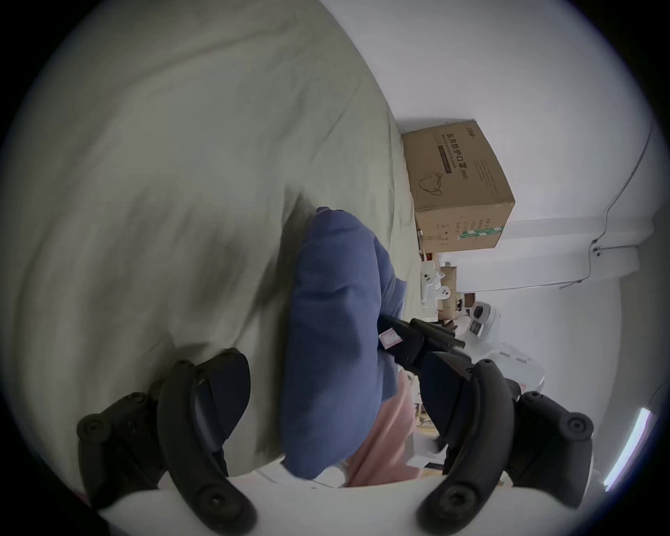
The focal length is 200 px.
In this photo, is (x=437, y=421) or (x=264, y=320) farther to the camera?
(x=264, y=320)

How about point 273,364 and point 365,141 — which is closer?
point 273,364

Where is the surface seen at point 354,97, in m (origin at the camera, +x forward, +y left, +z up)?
(0.299, -0.038, 0.342)

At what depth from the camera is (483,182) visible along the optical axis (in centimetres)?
68.5

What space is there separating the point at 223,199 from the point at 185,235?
0.096ft

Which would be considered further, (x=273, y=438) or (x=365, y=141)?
(x=365, y=141)

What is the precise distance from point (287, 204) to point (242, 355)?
0.330 feet

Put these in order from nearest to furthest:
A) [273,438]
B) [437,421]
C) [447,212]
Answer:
[437,421] → [273,438] → [447,212]

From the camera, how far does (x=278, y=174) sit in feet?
0.414

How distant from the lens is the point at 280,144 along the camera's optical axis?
127 mm

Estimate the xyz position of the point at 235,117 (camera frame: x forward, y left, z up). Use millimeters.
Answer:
(91, 63, 96)

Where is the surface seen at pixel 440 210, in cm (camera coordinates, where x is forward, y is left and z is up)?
(77.9, -46.7, 25.8)

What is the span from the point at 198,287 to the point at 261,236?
48 millimetres

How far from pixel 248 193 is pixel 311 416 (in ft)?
0.432

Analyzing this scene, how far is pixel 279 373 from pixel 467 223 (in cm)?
103.3

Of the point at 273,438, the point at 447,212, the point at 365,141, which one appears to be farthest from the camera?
the point at 447,212

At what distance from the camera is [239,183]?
0.098m

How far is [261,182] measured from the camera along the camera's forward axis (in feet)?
0.368

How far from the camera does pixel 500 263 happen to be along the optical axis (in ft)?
8.246

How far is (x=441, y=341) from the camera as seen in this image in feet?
0.546

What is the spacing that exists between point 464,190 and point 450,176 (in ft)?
0.344

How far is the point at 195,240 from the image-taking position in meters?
0.076

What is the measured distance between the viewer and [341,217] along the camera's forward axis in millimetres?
128
